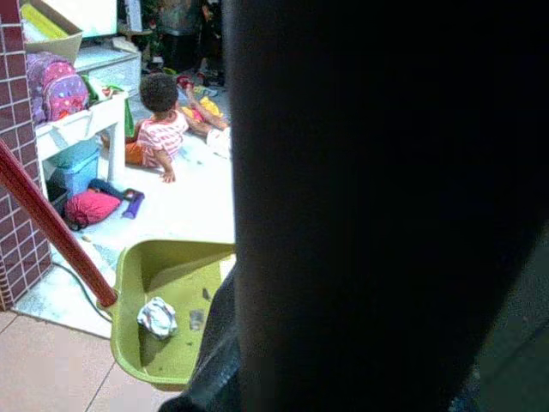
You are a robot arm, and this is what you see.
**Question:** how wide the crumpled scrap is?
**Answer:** approximately 2.4 inches

